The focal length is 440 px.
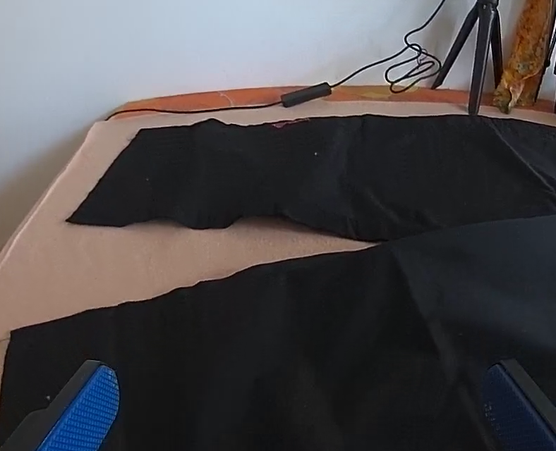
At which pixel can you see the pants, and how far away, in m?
(380, 277), 0.271 m

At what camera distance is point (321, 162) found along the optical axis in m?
0.42

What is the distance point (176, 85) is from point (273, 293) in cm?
48.6

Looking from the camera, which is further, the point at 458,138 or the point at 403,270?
the point at 458,138

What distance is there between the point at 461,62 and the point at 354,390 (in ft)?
1.91

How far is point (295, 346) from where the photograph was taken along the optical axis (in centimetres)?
24.7

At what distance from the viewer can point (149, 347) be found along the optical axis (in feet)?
0.84

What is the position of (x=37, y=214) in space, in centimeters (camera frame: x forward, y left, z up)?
(40.1, 24.9, 1.2)

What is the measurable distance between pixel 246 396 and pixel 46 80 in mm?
664

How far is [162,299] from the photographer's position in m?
0.29

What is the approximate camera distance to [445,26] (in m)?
0.58

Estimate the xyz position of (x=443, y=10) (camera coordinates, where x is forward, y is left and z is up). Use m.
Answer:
(0.566, -0.246, 0.328)

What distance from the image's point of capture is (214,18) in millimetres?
590

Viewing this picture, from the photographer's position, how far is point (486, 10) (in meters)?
0.50

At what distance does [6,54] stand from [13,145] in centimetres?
18.2

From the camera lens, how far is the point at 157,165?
1.481ft

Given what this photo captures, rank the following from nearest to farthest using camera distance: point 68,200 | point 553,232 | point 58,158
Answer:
point 553,232
point 68,200
point 58,158

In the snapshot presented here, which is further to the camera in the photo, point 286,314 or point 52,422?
point 286,314
